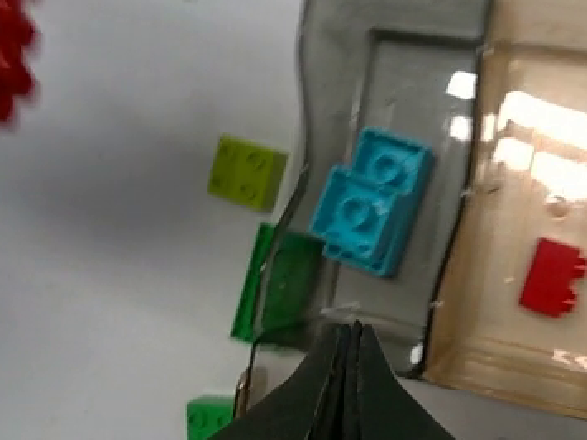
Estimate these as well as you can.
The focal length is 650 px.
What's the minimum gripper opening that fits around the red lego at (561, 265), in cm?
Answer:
About 1.8 cm.
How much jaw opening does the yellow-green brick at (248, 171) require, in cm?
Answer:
About 3.5 cm.
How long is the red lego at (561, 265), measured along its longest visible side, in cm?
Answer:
About 3.1 cm.
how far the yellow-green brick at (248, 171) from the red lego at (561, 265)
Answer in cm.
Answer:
About 15.9 cm.
